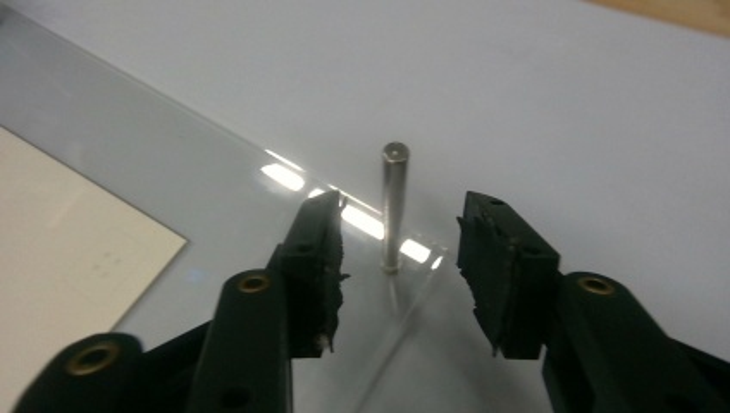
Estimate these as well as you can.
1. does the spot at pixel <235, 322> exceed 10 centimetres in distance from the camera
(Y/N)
N
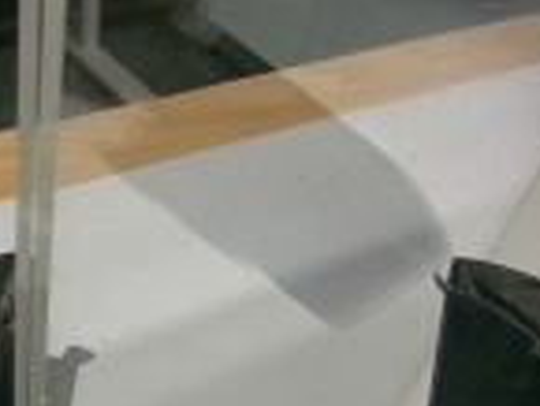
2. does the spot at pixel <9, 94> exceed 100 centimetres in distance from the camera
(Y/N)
Y
